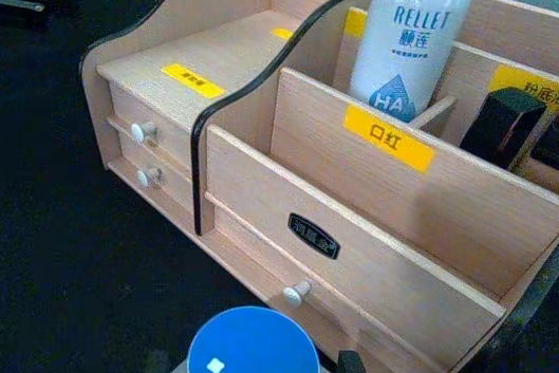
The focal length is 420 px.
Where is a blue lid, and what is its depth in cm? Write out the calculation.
Location: (252, 359)
Endpoints: (188, 368), (318, 368)
Size in pixels = 318 - 188 = 130 px
True size ≈ 5.2 cm
Distance = focal length × true size / size in pixels = 420 × 5.2 / 130 = 16.8 cm
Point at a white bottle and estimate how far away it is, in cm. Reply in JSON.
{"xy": [416, 16], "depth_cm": 18.4}
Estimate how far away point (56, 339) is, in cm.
23.3
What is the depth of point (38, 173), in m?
0.33
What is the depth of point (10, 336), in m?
0.23
